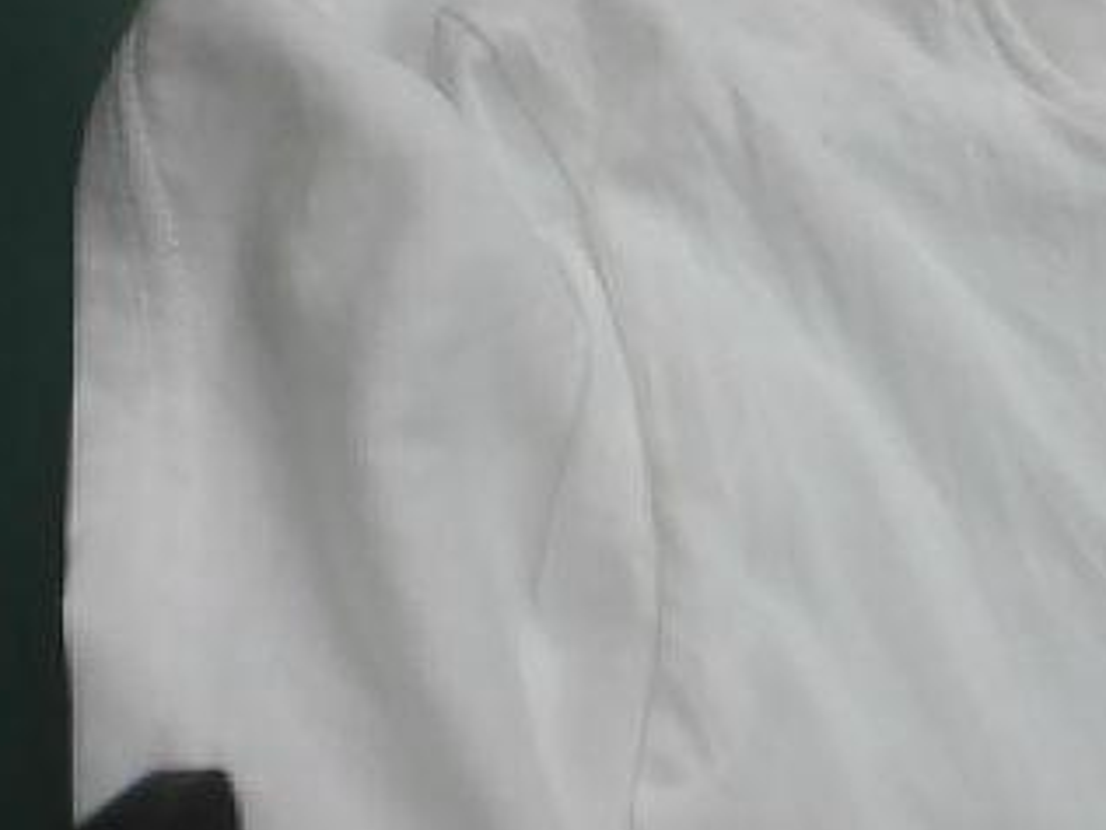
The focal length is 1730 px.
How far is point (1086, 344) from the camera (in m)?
0.318
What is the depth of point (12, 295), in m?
0.290
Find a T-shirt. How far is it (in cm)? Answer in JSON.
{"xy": [960, 344], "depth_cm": 31.2}
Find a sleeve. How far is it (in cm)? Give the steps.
Pixel: (362, 537)
Opposite edges: (72, 548), (653, 565)
Apparent size = √((653 - 72)² + (565 - 548)²) = 581 px
Real size ≈ 9.0 cm
Depth = focal length · real size / apparent size = 1730 · 9.0 / 581 = 26.8 cm
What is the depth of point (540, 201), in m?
0.301
